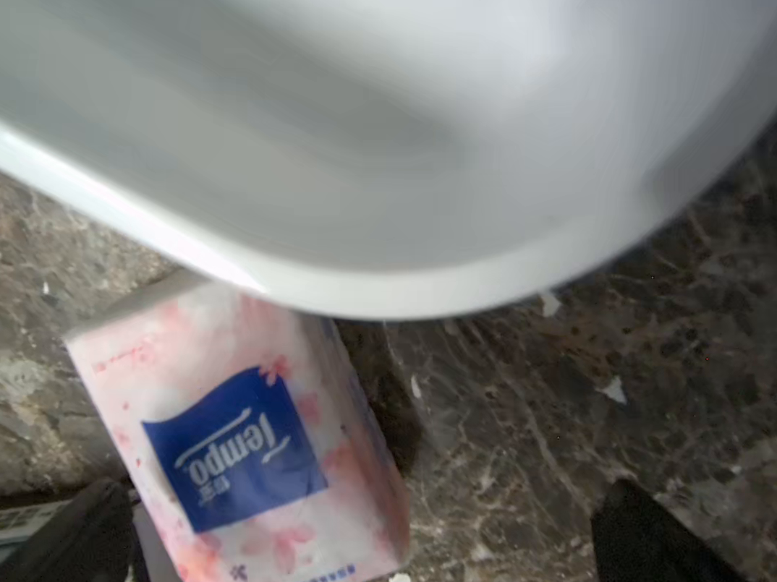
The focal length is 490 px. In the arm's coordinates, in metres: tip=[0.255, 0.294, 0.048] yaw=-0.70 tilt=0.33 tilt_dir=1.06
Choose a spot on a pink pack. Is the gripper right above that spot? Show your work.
Pink pack: pixel (246, 452)
Where the gripper would land: (362, 467)
Offset right in the image ≈ -0.025 m
Offset up in the image ≈ 0.004 m
Image right, in the arm's axes = (cos(yaw), sin(yaw)) = (cos(-0.70), sin(-0.70)) = (0.765, -0.644)
Image up, in the arm's axes = (-sin(yaw), cos(yaw)) = (0.644, 0.765)
Move = offset right × image right + offset up × image up = -0.025 × (0.765, -0.644) + 0.004 × (0.644, 0.765) = (-0.017, 0.019) m
New position = tip + move = (0.255, 0.294) + (-0.017, 0.019) = (0.238, 0.313) m
Distance to move = √((-0.017)² + 0.019²) = 0.025 m
Lined up (within 0.02 m)? 0.025 ≥ 0.02, so no
